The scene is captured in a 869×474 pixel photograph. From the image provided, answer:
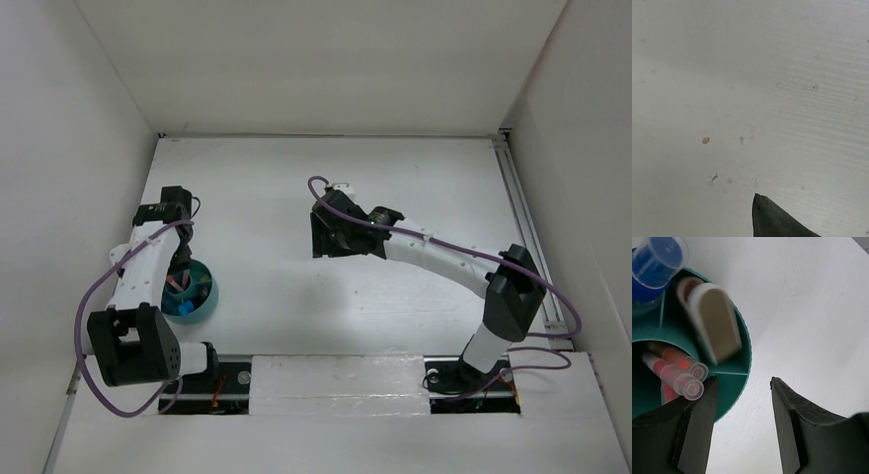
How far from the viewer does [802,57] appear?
0.253 metres

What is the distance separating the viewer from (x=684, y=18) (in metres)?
0.256

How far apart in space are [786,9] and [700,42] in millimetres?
56

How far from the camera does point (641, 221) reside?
0.285 meters

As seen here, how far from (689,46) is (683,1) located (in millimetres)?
28

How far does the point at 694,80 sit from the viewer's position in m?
0.262

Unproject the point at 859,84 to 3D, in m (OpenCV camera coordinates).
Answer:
(0.065, -0.020, 0.253)

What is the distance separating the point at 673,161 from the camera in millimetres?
274

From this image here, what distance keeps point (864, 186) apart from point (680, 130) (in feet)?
0.417

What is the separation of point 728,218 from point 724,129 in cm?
6.5

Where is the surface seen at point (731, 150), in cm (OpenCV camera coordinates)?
(-1.3, 2.2, 26.8)

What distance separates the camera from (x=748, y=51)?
0.255 meters

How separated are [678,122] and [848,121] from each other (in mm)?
111

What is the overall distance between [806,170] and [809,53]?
2.96 inches

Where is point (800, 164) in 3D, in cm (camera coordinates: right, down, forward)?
(3.2, 3.1, 26.5)

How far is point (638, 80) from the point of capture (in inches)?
10.46

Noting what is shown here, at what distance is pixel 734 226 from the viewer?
27.8 centimetres

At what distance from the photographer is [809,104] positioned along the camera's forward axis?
0.258 m
